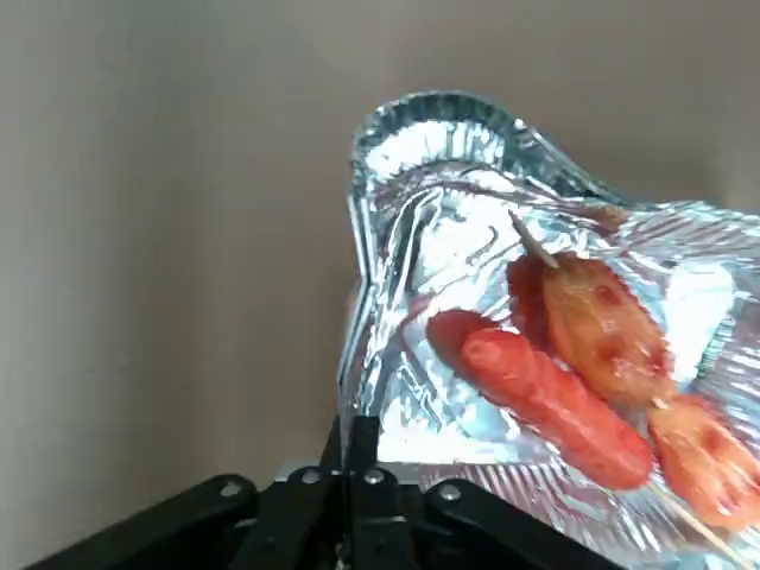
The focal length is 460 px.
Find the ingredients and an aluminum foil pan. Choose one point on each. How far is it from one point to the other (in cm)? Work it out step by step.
Ingredients: pixel (555, 369), depth ≈ 16.0 cm
Aluminum foil pan: pixel (441, 156), depth ≈ 16.6 cm
Gap across the image ≈ 8.6 cm
Depth gap = 16.6 − 16.0 = 0.6 cm
Total distance = √(gap across the image² + depth gap²) = √(8.6² + 0.6²) = 8.6 cm
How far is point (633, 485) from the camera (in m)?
0.158
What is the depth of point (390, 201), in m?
0.164
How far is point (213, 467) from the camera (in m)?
0.213
